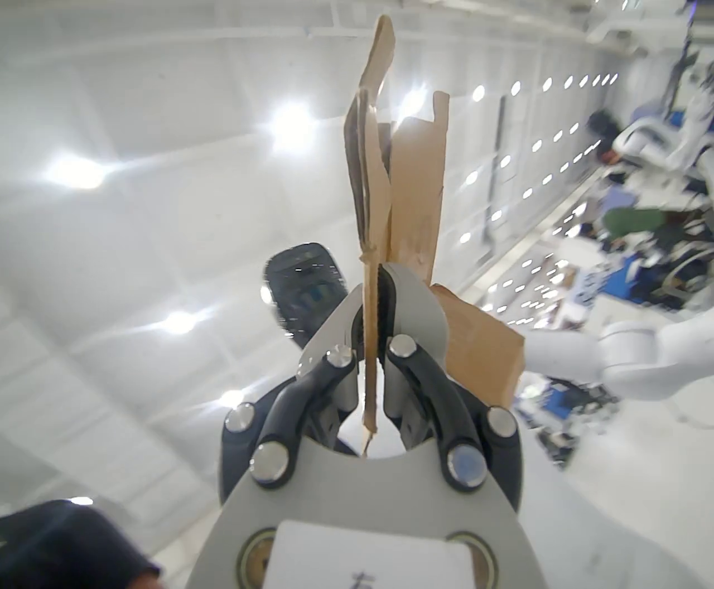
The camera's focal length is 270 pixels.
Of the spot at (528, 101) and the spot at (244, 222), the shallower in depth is the spot at (244, 222).
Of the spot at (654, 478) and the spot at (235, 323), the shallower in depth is the spot at (654, 478).
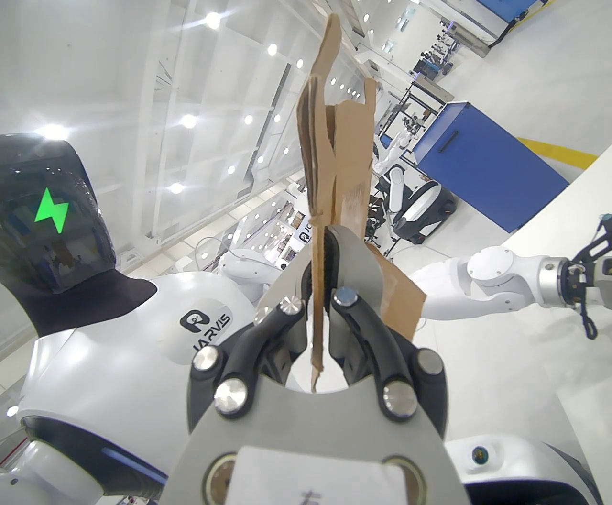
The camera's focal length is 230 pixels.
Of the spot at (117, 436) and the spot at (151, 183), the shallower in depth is the spot at (117, 436).
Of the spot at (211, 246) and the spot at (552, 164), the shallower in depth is the spot at (552, 164).
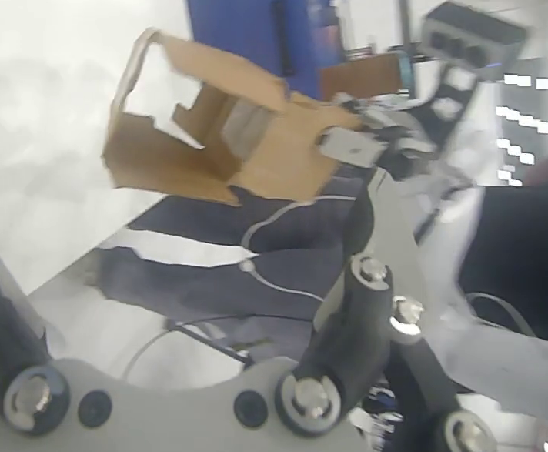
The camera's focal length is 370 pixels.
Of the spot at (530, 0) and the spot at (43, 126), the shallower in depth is the spot at (43, 126).
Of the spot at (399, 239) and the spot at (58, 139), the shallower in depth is the spot at (399, 239).
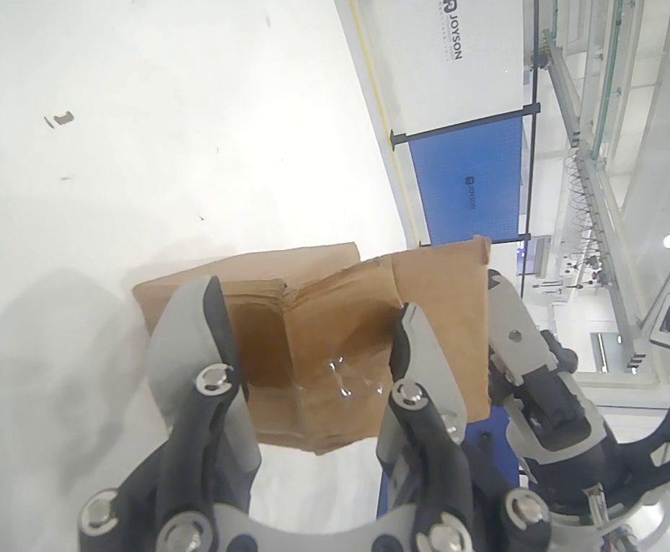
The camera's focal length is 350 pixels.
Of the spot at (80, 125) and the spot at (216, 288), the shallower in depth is the spot at (216, 288).
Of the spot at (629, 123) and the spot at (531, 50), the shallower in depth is the spot at (531, 50).
